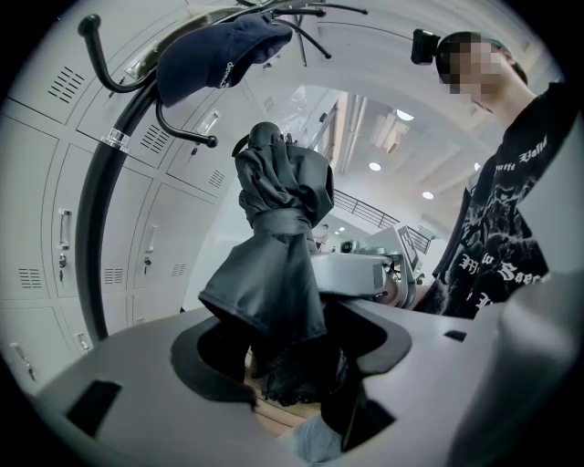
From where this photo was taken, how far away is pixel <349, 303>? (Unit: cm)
8.7 centimeters
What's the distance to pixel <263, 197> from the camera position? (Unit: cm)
9.4 centimeters
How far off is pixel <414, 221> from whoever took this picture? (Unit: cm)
479.4 centimeters
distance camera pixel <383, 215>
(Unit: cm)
537.0 centimeters
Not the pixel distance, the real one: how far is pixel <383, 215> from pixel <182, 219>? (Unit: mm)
6663 millimeters
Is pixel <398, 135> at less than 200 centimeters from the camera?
no
